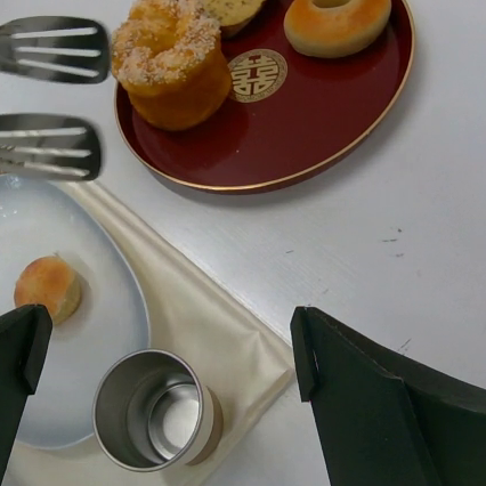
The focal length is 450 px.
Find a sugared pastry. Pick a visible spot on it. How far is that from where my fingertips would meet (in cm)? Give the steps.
Where the fingertips would meet: pixel (168, 316), depth ≈ 14.9 cm
Sugared pastry: pixel (170, 57), depth ≈ 40.3 cm
Forward = object depth - fingertip depth = 40.3 - 14.9 = 25.4 cm
Right of the fingertips ≈ -0.8 cm
Down from the fingertips ≈ -20.1 cm
Total distance = √(forward² + right² + down²) = √(25.4² + (-0.8)² + (-20.1)²) = 32.4 cm
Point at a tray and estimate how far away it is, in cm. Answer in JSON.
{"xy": [313, 119], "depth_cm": 41.9}
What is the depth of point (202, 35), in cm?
40.6
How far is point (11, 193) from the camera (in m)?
0.490
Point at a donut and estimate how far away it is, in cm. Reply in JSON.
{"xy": [335, 18], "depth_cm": 41.2}
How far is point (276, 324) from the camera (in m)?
0.365
